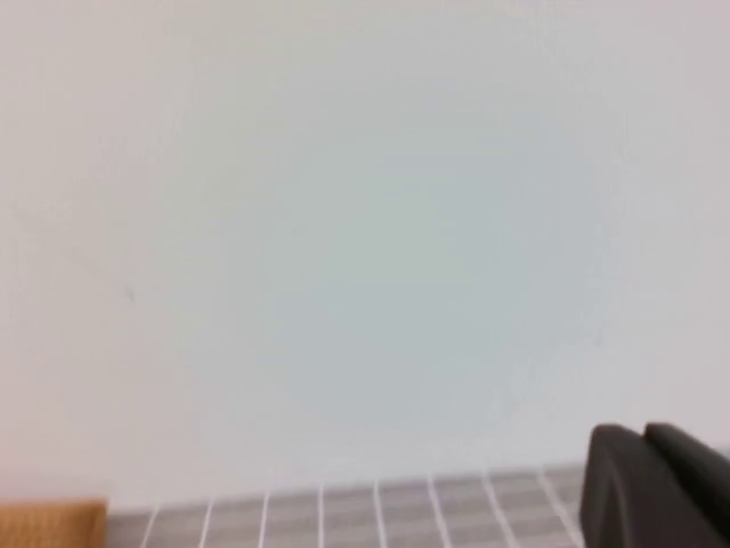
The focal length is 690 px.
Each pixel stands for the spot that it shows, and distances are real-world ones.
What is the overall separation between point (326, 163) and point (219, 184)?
81 millimetres

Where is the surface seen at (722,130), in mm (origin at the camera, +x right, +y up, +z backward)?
(278, 122, -540)

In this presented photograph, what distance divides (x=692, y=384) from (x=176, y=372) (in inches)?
17.04

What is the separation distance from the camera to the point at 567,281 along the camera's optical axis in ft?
1.843

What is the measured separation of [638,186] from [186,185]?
0.348 meters

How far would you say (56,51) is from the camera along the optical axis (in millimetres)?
484

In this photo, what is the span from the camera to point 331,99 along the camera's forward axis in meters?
0.506

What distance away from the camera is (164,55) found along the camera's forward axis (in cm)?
48.9

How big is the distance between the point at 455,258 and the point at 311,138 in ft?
0.478

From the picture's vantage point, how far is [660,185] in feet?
1.796

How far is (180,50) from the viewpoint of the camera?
489mm

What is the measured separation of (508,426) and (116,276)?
342 millimetres

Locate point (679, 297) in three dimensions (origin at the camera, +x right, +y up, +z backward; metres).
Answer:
(0.260, -0.007, -0.575)

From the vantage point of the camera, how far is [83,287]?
1.742 feet

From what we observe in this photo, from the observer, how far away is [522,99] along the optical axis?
51.9 cm

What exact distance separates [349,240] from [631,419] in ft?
0.956

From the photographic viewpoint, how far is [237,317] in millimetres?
547

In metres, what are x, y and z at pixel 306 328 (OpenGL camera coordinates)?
(-0.046, -0.032, -0.554)
